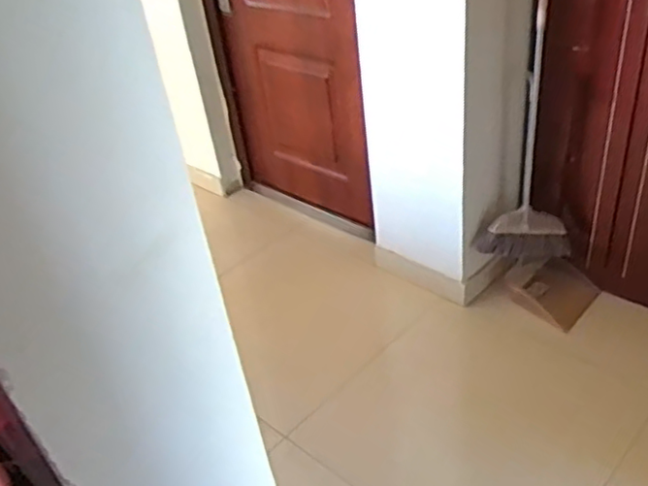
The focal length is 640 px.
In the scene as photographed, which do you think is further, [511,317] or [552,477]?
[511,317]

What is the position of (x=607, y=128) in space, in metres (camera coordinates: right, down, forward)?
(0.845, -0.339, 1.859)

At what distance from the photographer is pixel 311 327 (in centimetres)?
207.4

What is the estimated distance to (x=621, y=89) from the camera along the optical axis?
1785mm

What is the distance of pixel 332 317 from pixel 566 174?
0.923 m

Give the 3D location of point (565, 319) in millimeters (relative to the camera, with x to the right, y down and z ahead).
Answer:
(813, 259, 2091)

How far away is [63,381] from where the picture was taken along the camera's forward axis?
0.684 m

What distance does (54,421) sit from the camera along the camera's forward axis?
698mm

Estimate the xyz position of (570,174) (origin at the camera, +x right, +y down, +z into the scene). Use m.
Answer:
(0.825, -0.229, 2.087)

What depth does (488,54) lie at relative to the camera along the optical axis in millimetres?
1775

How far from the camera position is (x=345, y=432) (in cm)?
180.2

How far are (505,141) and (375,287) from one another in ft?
2.277

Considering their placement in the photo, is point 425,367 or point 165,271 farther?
point 425,367

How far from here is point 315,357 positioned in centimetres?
197.1

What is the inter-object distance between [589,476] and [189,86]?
6.467ft

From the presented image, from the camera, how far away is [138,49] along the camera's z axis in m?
0.567

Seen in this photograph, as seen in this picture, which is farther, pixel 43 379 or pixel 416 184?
pixel 416 184

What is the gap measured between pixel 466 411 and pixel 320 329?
1.753 feet

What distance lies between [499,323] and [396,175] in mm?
622

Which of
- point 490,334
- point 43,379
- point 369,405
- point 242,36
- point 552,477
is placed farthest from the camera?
point 242,36

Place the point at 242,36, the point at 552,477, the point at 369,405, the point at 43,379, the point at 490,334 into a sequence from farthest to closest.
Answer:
the point at 242,36 > the point at 490,334 > the point at 369,405 > the point at 552,477 > the point at 43,379

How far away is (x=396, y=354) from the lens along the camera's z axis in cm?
206.4

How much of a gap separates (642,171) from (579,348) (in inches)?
23.09
